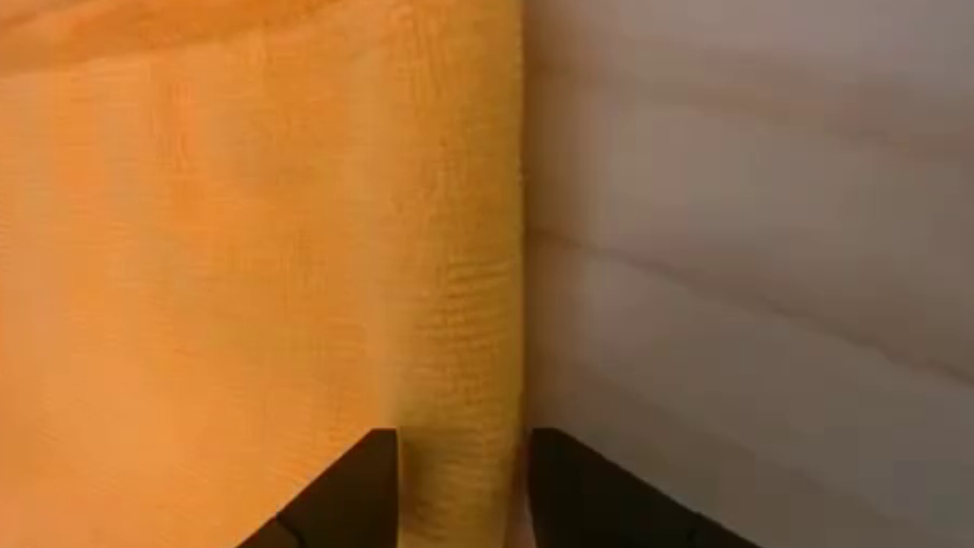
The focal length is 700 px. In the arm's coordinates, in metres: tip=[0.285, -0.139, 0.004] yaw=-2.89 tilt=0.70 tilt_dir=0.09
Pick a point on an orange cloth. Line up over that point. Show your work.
Orange cloth: at (191, 131)
Where the gripper would land: (477, 453)
Gap right in the picture ≈ -0.067 m
Gap up in the picture ≈ 0.050 m
Picture right, in the arm's axes = (cos(yaw), sin(yaw)) = (cos(-2.89), sin(-2.89)) = (-0.969, -0.249)
Picture up, in the arm's axes = (-sin(yaw), cos(yaw)) = (0.249, -0.969)
Move = gap right × picture right + gap up × picture up = -0.067 × (-0.969, -0.249) + 0.050 × (0.249, -0.969) = (0.077, -0.032) m
New position = tip + move = (0.285, -0.139) + (0.077, -0.032) = (0.362, -0.171) m
Length of the move = √(0.077² + (-0.032)²) = 0.083 m
Lined up to begin with (within 0.02 m)? 0.083 ≥ 0.02, so no
